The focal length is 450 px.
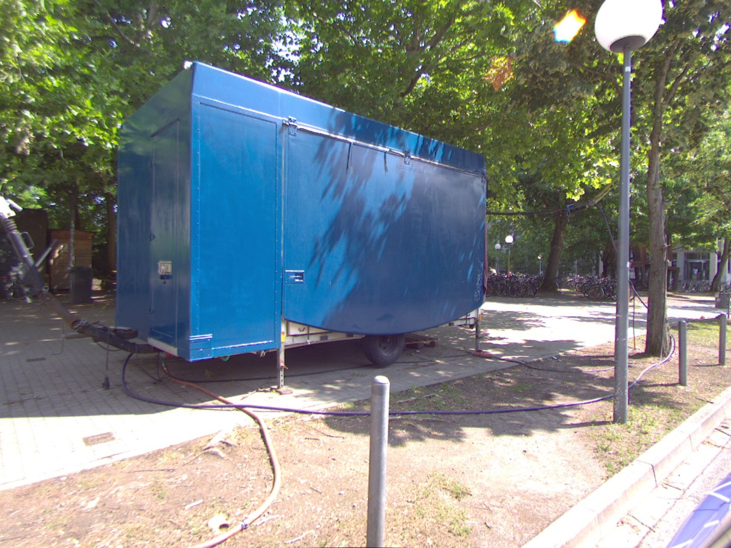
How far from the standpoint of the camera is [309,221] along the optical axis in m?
4.80

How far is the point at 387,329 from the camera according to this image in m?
5.58

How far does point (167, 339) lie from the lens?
4.47 m

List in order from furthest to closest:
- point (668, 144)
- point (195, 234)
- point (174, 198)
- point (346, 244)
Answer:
1. point (668, 144)
2. point (346, 244)
3. point (174, 198)
4. point (195, 234)

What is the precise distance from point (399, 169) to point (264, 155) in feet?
6.32

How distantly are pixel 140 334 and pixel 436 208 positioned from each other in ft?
13.0

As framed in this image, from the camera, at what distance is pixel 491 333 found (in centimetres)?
920

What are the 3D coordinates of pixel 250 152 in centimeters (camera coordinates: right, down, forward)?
(-111, -113, 434)

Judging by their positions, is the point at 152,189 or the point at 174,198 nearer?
the point at 174,198

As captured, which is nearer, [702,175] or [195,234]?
[195,234]

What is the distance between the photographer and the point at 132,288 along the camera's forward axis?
17.3 feet

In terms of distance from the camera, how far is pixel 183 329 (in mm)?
4134

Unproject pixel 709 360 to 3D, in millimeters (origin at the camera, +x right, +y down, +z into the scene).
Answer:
(5357, 1306, 7173)

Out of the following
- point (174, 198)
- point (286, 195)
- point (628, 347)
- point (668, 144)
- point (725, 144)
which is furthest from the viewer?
point (725, 144)

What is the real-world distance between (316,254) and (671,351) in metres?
6.01

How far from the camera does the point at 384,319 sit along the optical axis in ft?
18.3

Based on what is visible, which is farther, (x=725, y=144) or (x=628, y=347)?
(x=725, y=144)

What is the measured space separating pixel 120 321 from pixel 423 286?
3.93 metres

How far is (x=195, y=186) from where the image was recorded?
3979 millimetres

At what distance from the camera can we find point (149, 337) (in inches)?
188

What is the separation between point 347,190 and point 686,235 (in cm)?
3399

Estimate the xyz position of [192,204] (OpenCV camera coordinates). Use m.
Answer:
(-1.50, -0.57, 3.89)

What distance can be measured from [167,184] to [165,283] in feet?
3.06
